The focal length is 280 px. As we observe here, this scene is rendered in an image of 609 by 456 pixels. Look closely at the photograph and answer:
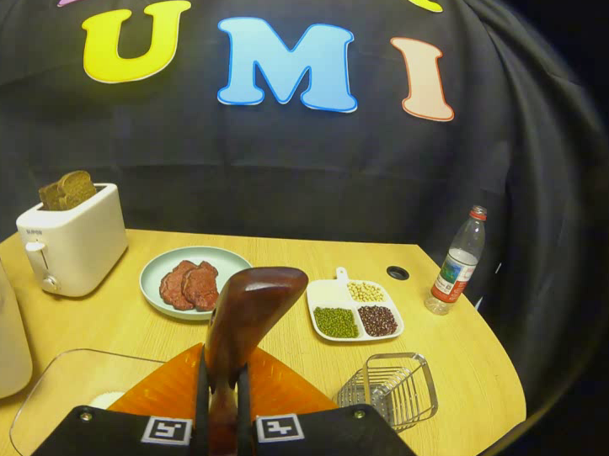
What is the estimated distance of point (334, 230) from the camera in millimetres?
771

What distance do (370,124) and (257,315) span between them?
2.345ft

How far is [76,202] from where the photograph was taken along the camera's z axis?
1.148 feet

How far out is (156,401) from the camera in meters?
0.068

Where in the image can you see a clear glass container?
[61,399]

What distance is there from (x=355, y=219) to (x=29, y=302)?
2.670 feet

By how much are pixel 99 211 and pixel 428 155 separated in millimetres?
842

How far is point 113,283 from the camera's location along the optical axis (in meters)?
0.402

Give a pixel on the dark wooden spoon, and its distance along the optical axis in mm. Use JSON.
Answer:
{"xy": [256, 302], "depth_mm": 83}

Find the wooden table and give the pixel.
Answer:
(462,378)

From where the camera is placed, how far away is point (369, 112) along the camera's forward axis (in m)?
0.664

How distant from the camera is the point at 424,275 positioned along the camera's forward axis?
1.972 feet

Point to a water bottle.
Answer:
(457, 261)

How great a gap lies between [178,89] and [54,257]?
1.857 feet

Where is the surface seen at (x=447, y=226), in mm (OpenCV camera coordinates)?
(468, -6, 777)

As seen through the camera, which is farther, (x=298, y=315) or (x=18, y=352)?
(x=298, y=315)

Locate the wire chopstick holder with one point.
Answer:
[391, 389]

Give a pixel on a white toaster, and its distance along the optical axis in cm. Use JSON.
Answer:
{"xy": [74, 246], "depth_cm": 31.0}

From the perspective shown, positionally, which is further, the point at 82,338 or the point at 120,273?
the point at 120,273

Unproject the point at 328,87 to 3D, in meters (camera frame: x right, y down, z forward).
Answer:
(0.095, -0.416, 0.631)

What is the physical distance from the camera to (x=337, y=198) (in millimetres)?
739

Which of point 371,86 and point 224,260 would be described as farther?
point 371,86

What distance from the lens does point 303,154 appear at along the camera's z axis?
68.8 centimetres
